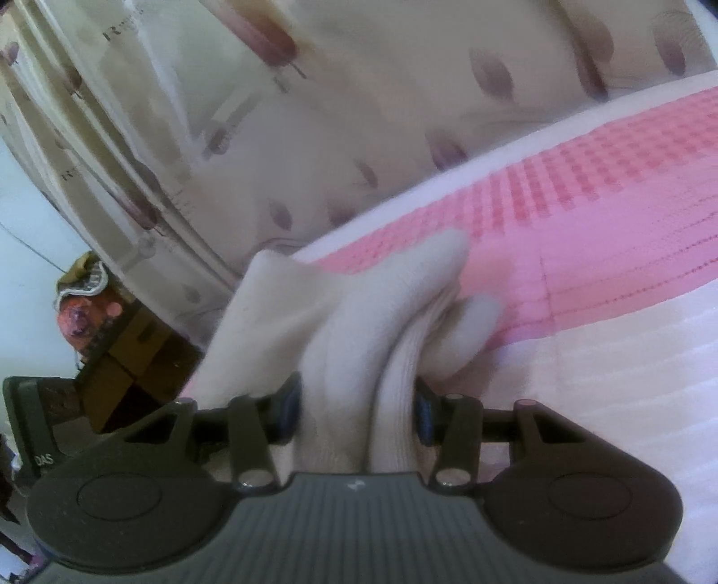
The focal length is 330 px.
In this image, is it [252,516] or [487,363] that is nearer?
[252,516]

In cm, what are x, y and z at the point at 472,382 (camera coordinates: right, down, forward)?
(7.1, 5.0, 19.7)

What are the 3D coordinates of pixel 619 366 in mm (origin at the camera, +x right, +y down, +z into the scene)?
(134, 33, 132)

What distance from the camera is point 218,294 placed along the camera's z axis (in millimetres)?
823

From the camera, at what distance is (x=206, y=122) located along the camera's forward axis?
559 mm

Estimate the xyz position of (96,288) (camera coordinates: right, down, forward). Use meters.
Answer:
(-0.876, -0.046, 0.874)

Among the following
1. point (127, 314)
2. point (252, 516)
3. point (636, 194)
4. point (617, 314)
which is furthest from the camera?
point (127, 314)

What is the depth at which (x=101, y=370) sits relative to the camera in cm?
80.8

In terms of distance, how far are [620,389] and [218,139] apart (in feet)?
2.366

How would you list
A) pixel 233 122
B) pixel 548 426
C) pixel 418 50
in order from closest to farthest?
pixel 548 426
pixel 418 50
pixel 233 122

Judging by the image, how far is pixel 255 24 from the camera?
357 millimetres

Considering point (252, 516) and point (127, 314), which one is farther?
point (127, 314)

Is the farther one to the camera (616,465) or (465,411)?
(465,411)

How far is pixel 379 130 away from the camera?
19.45 inches

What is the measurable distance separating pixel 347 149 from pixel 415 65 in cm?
19.0

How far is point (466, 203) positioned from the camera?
398 millimetres

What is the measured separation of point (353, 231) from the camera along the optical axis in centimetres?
59.0

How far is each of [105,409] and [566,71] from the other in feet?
4.425

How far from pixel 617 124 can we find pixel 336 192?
0.489 m

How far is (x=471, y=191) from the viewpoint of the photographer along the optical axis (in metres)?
0.408

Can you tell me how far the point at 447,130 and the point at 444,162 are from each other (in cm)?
5.6

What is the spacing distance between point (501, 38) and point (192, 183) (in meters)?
0.651

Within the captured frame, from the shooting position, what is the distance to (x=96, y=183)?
77.5 cm
